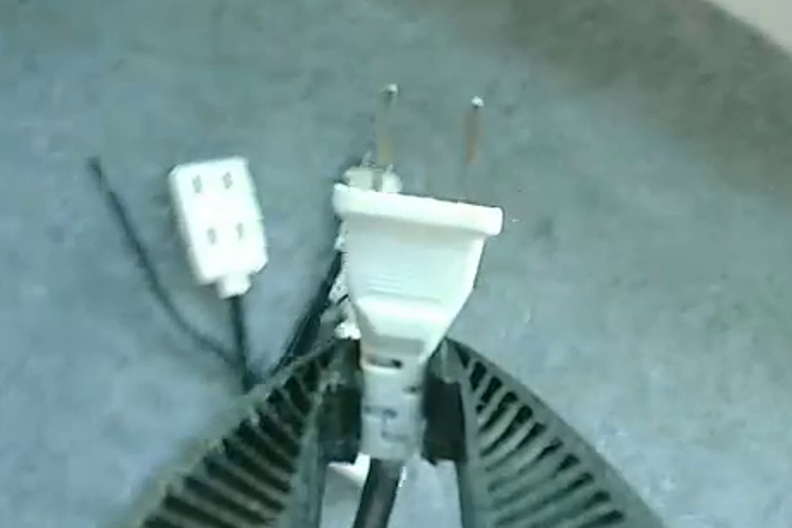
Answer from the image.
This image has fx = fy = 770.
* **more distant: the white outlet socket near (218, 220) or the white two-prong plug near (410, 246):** white outlet socket
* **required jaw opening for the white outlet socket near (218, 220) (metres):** 0.03
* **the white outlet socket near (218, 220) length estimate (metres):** 0.06
